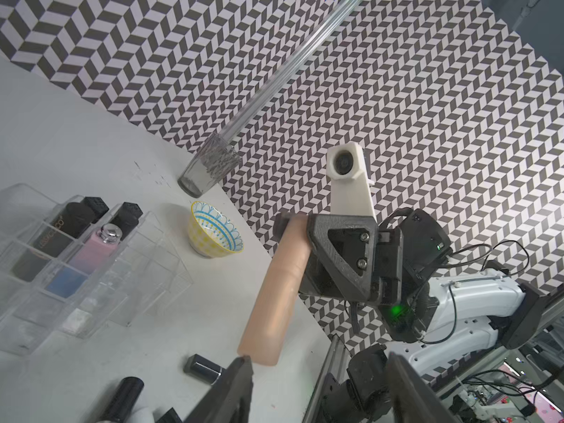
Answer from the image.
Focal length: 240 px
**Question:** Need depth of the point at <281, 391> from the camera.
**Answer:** Looks like 38.0 cm.

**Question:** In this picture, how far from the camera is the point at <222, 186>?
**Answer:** I'd estimate 89.0 cm.

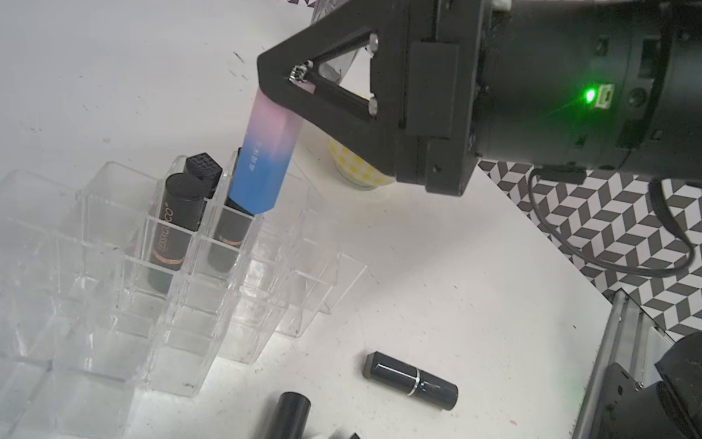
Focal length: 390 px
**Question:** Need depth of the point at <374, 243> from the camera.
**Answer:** Looks like 40.3 cm.

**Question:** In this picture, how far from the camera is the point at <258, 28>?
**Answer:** I'd estimate 61.1 cm.

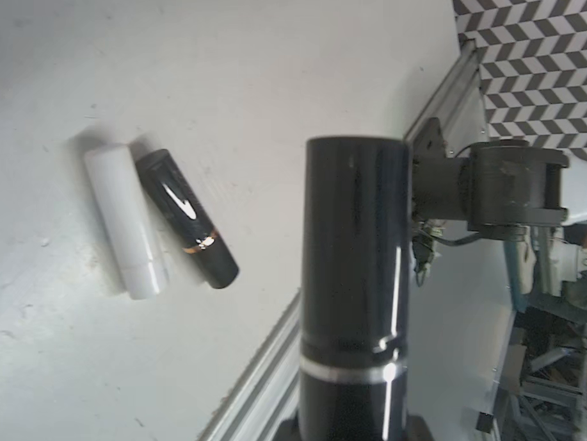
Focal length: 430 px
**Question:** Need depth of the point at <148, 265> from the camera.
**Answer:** Looks like 22.4 cm.

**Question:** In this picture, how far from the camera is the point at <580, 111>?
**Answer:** I'd estimate 63.2 cm.

